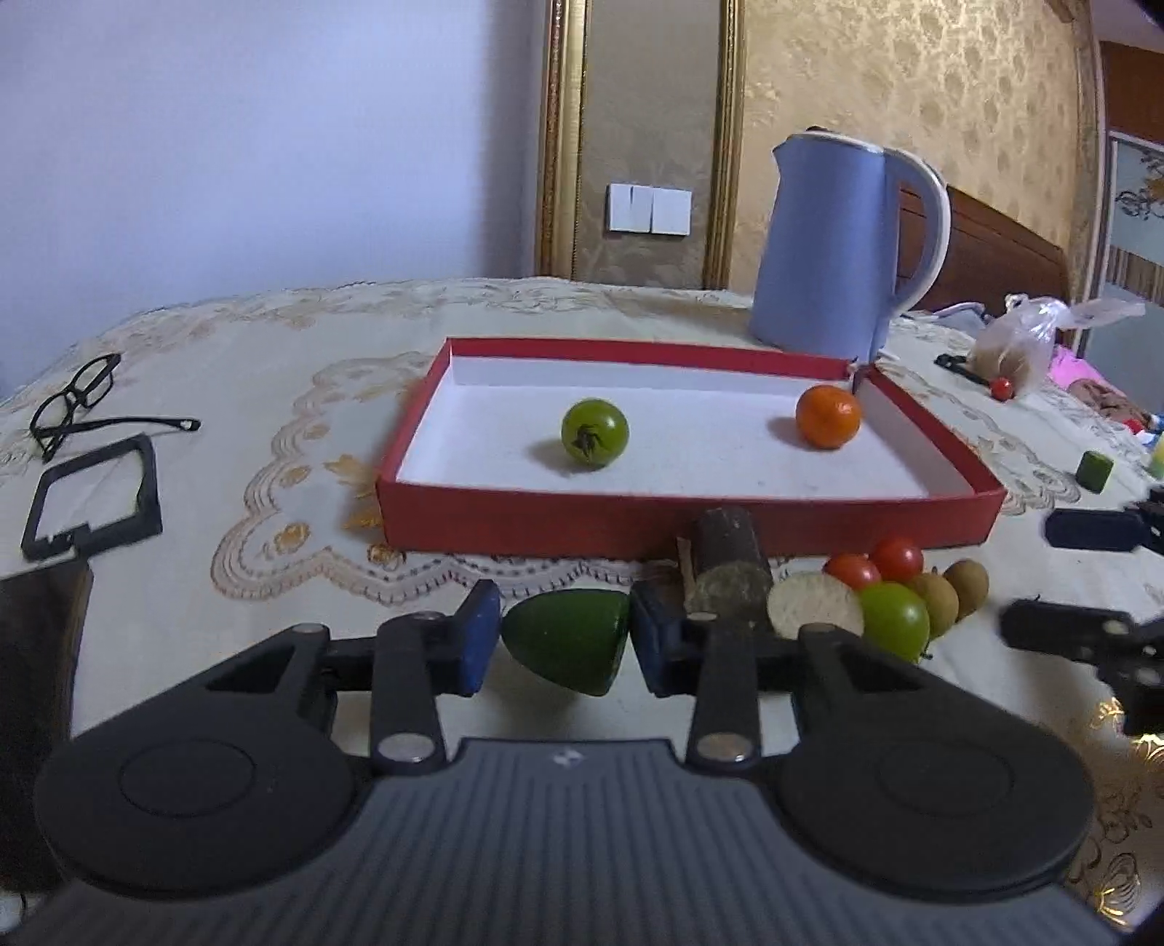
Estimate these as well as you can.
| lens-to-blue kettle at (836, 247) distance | 44.3 cm |
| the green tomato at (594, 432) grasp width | 3.4 cm |
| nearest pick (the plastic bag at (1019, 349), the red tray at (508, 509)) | the red tray |
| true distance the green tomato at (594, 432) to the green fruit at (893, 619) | 16.2 cm |
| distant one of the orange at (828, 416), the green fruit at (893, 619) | the orange |
